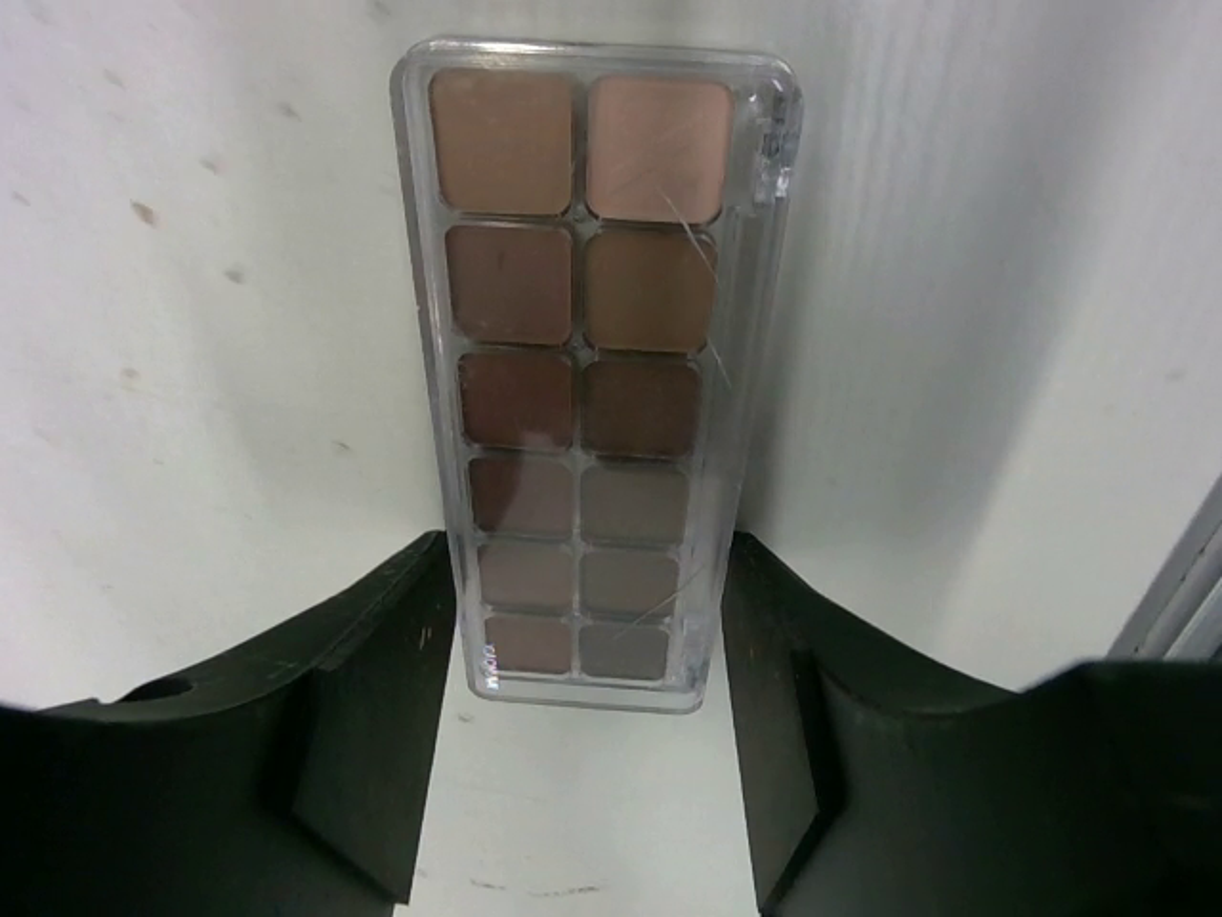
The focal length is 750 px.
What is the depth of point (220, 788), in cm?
6.0
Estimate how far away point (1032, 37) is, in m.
0.10
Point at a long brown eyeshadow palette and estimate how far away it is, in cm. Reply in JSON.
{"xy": [596, 190], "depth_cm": 10.2}
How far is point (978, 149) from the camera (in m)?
0.11
